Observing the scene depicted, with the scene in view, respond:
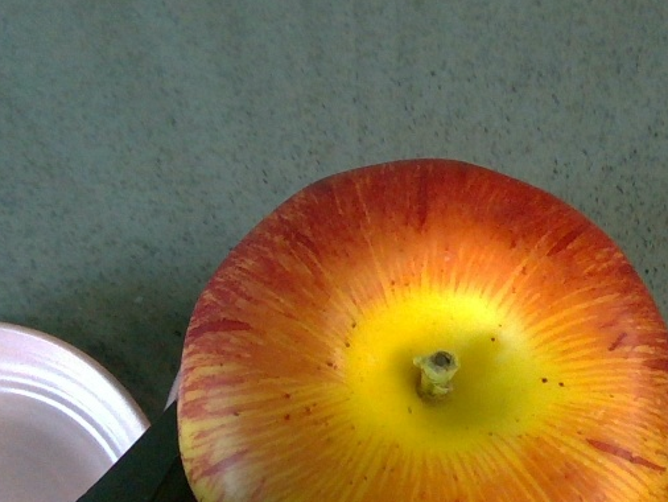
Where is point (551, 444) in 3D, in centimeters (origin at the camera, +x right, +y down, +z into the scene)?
(2.6, 2.3, 6.1)

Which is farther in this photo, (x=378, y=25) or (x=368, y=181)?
(x=378, y=25)

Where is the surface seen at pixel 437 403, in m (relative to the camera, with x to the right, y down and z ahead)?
(0.013, 0.019, 0.066)

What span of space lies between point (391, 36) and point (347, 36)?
0.088 feet

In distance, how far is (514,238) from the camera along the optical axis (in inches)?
2.74

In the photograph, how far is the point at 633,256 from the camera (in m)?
0.235

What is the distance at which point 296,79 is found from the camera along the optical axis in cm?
30.5

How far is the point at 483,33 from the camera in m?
0.317

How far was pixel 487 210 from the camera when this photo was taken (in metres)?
0.071

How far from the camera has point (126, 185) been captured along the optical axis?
0.890ft

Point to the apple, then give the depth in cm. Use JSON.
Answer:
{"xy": [432, 379], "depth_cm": 6.5}

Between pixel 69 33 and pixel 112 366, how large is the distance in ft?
0.764

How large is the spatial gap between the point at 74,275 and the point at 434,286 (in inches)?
8.67

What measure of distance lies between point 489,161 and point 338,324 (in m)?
0.220

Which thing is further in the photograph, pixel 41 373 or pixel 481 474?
pixel 41 373

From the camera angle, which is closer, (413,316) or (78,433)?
(413,316)

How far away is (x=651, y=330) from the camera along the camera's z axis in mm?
66

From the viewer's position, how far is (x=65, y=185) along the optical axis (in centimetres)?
27.3
